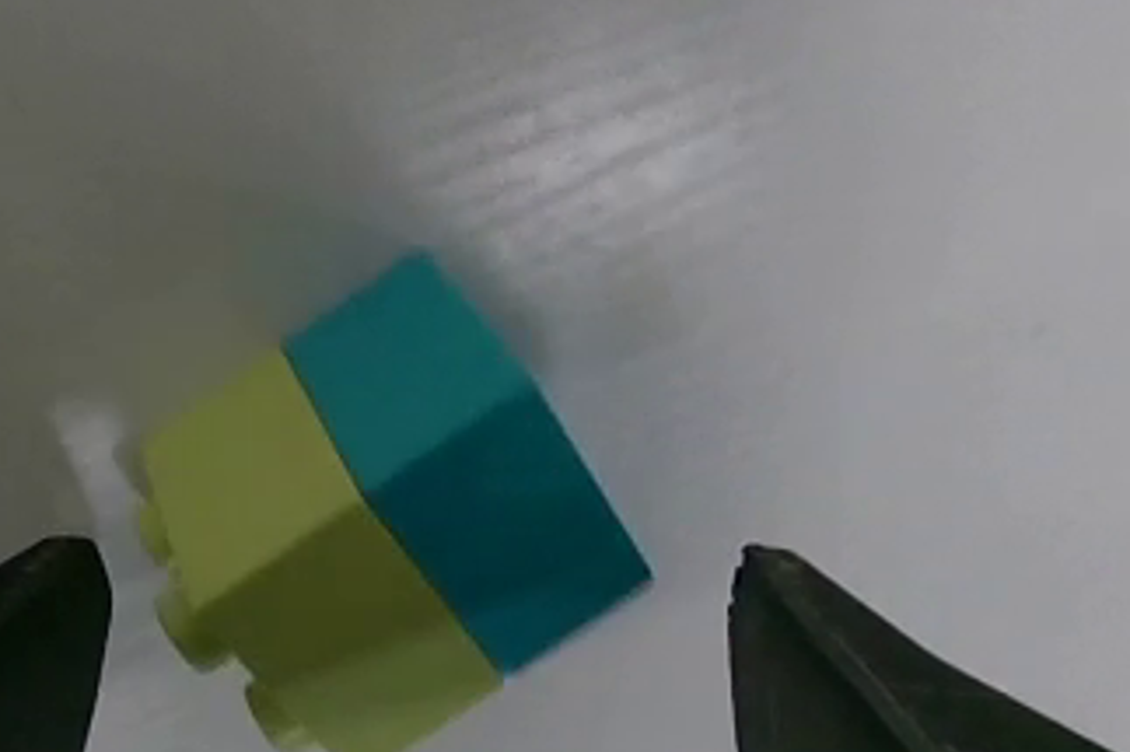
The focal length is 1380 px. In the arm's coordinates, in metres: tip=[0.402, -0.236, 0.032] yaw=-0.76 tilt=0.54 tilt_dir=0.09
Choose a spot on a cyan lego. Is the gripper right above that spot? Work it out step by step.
Cyan lego: pixel (467, 466)
Going straight down, the gripper lands at: (392, 578)
Gap right in the picture ~ 0.002 m
Gap up in the picture ~ 0.021 m
Picture right, in the arm's axes = (cos(yaw), sin(yaw)) = (cos(-0.76), sin(-0.76)) = (0.725, -0.689)
Picture up, in the arm's axes = (-sin(yaw), cos(yaw)) = (0.689, 0.725)
Move = gap right * picture right + gap up * picture up = 0.002 * (0.725, -0.689) + 0.021 * (0.689, 0.725) = (0.016, 0.014) m
New position = tip + move = (0.402, -0.236) + (0.016, 0.014) = (0.418, -0.222) m
Length of the move = sqrt(0.016**2 + 0.014**2) = 0.021 m
Lined up (within 0.02 m)? 0.021 >= 0.02, so no
